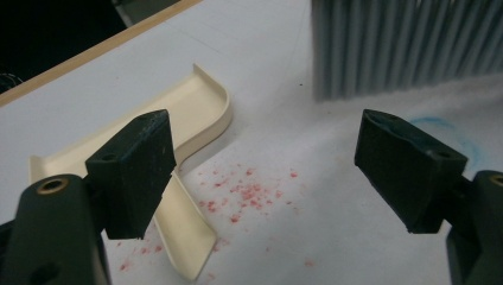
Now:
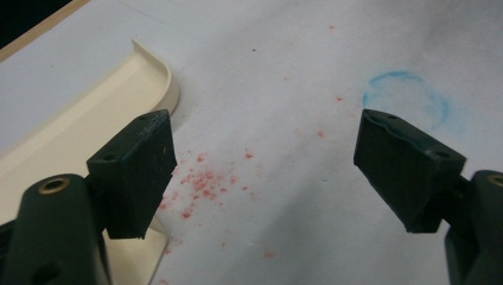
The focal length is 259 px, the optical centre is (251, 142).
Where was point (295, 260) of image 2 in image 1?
[333, 271]
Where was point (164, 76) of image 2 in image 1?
[220, 98]
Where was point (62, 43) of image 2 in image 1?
[127, 59]
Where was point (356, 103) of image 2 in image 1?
hidden
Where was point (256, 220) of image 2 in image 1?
[298, 231]
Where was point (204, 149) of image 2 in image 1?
[253, 164]
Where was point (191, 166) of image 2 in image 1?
[240, 178]
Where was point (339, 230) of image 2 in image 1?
[375, 250]
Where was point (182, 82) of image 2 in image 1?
[234, 105]
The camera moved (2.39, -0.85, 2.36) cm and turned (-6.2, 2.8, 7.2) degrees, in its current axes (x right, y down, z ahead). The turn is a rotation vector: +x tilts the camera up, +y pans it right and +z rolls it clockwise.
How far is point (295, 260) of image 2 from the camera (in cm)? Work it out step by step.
Same point in image 1: (333, 271)
Lens distortion: small
Without the rotation = (333, 271) rotated by (6.2, -2.8, -7.2) degrees = (329, 226)
Disparity in x = 329 − 295 = 34 px
Pixels from centre = 329 − 251 = 78 px
Depth = (focal length × move right − pixels from centre × move ahead) ÷ disparity = (259 × 2.39 − 78 × 2.36) ÷ 34 = (619.01 − 184.08) ÷ 34 = 434.93 ÷ 34 = 12.8 cm
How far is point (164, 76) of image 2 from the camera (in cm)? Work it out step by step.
Same point in image 1: (220, 98)
Lens distortion: small
Without the rotation = (220, 98) rotated by (6.2, -2.8, -7.2) degrees = (199, 73)
Disparity in x = 199 − 164 = 35 px
Pixels from centre = 199 − 251 = -52 px
Depth = (focal length × move right − pixels from centre × move ahead) ÷ disparity = (259 × 2.39 − (-52) × 2.36) ÷ 35 = (619.01 − (-122.72)) ÷ 35 = 741.73 ÷ 35 = 21.2 cm
